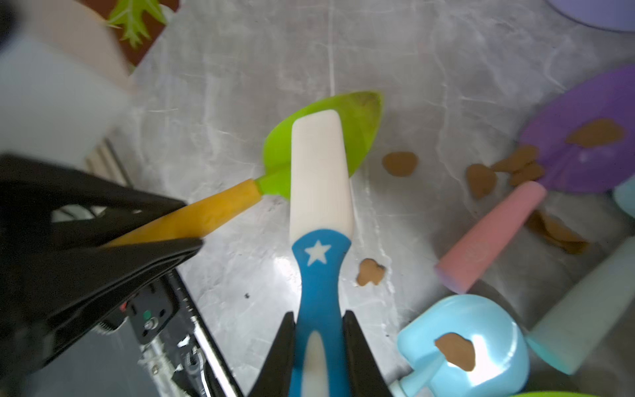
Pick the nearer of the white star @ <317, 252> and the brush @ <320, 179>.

The white star

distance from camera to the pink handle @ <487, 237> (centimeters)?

16.7 cm

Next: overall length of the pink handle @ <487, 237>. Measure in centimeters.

10.5 cm

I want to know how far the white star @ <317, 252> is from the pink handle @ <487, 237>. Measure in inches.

5.7 in

